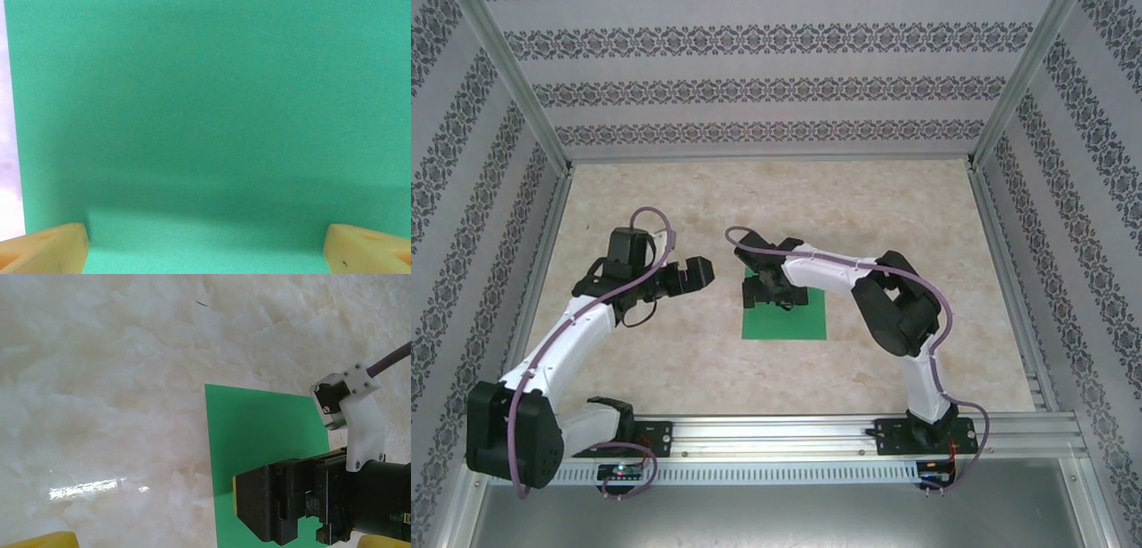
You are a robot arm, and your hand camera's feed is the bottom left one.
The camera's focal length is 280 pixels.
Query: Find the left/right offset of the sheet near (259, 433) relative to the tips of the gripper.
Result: For the sheet near (259, 433): 45 mm to the right.
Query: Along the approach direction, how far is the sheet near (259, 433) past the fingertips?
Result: Approx. 206 mm.
